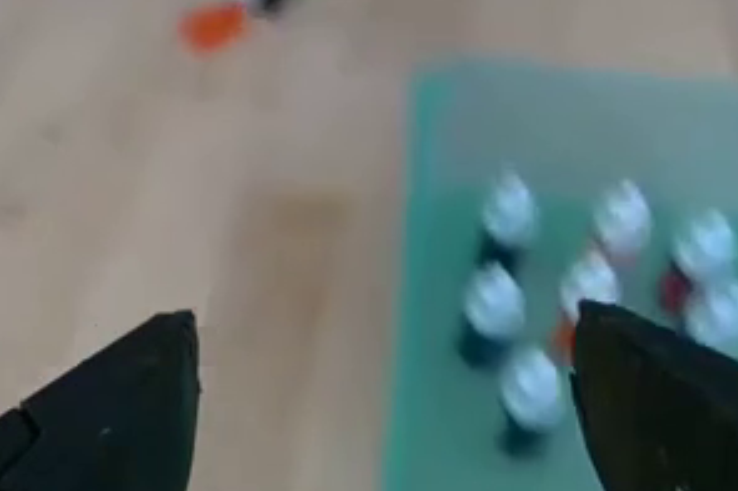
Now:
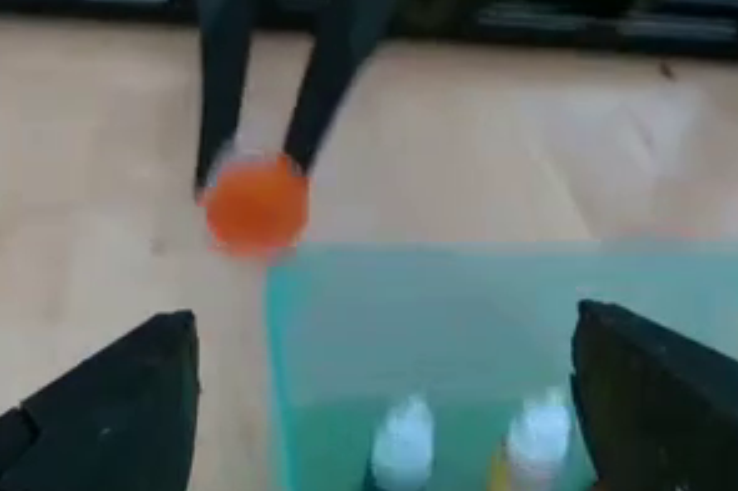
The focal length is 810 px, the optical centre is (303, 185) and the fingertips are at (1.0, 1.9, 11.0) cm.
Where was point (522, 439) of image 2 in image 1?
[608, 225]
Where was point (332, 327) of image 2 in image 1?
[470, 126]
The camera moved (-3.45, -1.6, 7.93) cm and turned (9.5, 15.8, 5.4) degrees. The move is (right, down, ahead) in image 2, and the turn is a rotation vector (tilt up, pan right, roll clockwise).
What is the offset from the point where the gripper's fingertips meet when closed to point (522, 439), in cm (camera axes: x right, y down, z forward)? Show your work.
Match in image 1: (608, 225)
Lens distortion: small
With the camera's turn undone = (608, 225) rotated by (-9.5, -15.8, -5.4) degrees = (383, 338)
Shift in x = 383 - 522 = -139 px
Pixels from centre = 383 - 303 = 80 px
Depth = (focal length * move right - pixels from centre * move ahead) / shift = (810 * (-3.45) - 80 * 7.93) / (-139) = (-2794.5 - 634.4) / (-139) = -3428.9 / (-139) = 24.7 cm
Right of the camera = (x - centre x) * depth / focal length = (522 - 303) * 24.7 / 810 = 6.7 cm
Down from the camera = (y - centre y) * depth / focal length = (439 - 185) * 24.7 / 810 = 7.7 cm
Offset = (right, down, depth) - fingertips = (6.7, 7.7, 24.7) - (1.0, 1.9, 11.0) = (5.7, 5.8, 13.7) cm
Would closing now pinch that exact spot? no
